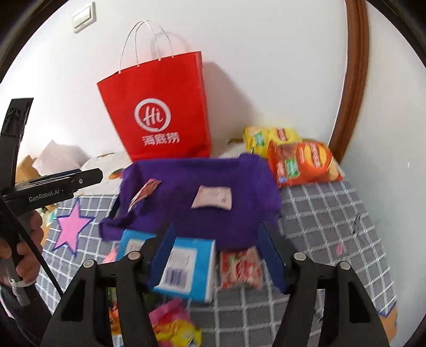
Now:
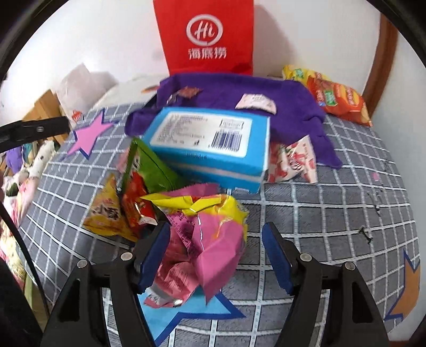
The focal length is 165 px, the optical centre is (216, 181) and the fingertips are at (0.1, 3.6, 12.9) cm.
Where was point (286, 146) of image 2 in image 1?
[236, 254]
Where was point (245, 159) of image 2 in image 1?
[190, 294]
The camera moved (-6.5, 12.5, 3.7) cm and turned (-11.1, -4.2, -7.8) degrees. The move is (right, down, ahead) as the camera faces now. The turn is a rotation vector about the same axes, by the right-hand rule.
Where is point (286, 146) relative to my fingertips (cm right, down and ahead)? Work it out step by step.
Same point in image 1: (236, 254)
Lens distortion: too large to triangulate
Depth by eye ≈ 22.4 cm
Right of the camera ≈ 10.4 cm
Down from the camera ≈ -5.2 cm
Offset = (right, down, depth) − fingertips = (10.4, -5.2, 22.4) − (0.1, 3.6, 12.9) = (10.3, -8.8, 9.5) cm
Between the fingers? no
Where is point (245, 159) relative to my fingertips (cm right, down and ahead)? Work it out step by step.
Same point in image 1: (190, 294)
Lens distortion: too large to triangulate
Depth by eye ≈ 16.1 cm
Right of the camera = (x − centre x) × depth / focal length = (245 − 216) × 16.1 / 165 = 2.8 cm
Down from the camera = (y − centre y) × depth / focal length = (159 − 181) × 16.1 / 165 = -2.1 cm
Offset = (right, down, depth) − fingertips = (2.8, -2.1, 16.1) − (0.1, 3.6, 12.9) = (2.7, -5.7, 3.2) cm
Between the fingers? no
